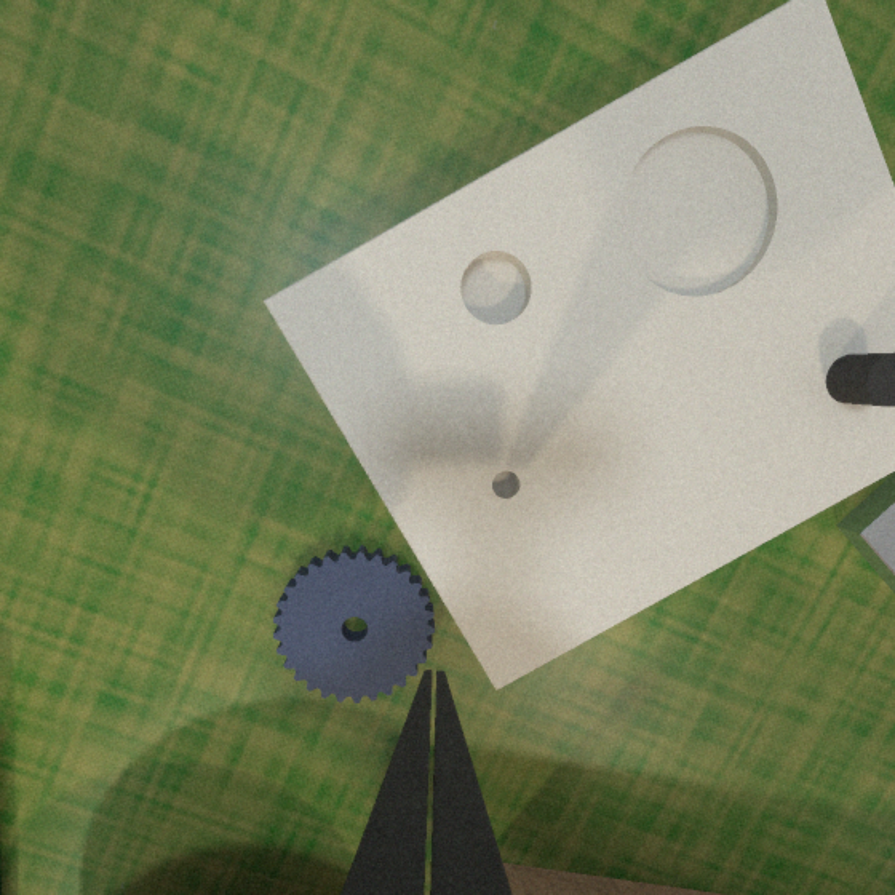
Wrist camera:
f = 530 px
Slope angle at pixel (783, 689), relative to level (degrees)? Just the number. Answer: 0
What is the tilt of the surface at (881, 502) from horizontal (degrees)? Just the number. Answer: 89
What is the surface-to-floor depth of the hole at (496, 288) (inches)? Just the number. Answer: 0.3
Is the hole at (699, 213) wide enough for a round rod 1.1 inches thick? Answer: yes
